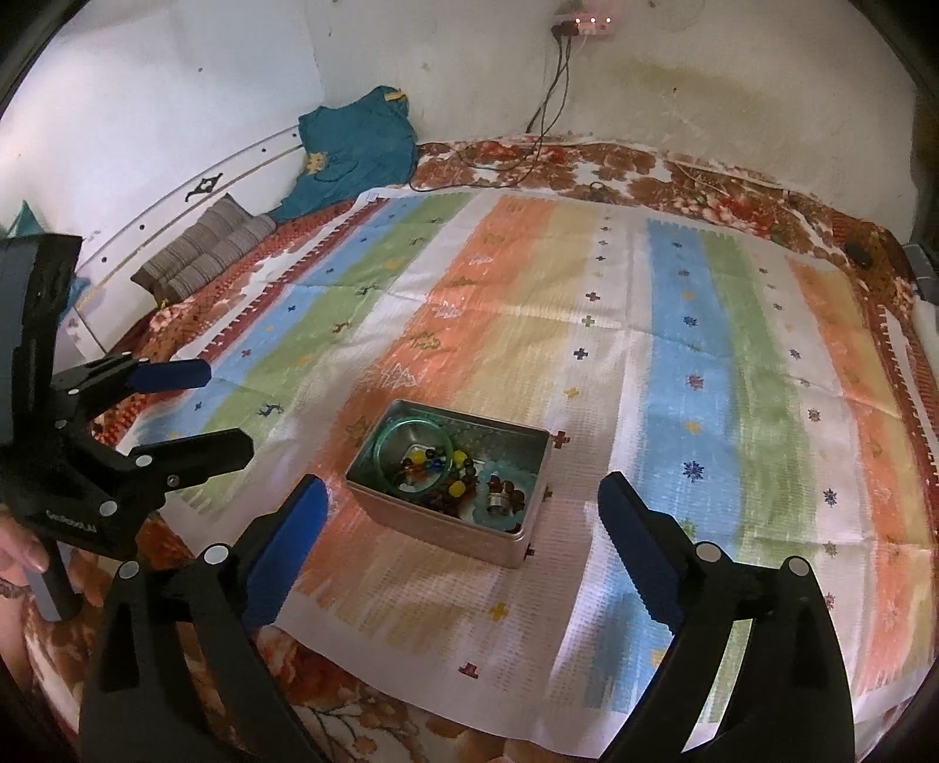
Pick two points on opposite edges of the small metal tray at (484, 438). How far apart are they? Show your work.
Actual size ≈ 10.8 cm
Opposite edges: (428, 541), (465, 413)
Apparent size = √((465 - 428)² + (541 - 413)²) = 133 px
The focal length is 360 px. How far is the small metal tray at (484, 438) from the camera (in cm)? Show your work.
Distance from the camera = focal length × actual size / apparent size = 360 × 10.8 / 133 = 29.2 cm
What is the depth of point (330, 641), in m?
0.20
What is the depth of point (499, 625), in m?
0.22
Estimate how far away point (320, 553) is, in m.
0.27
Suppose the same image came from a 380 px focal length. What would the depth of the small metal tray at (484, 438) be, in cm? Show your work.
Distance from the camera = focal length × actual size / apparent size = 380 × 10.8 / 133 = 30.9 cm
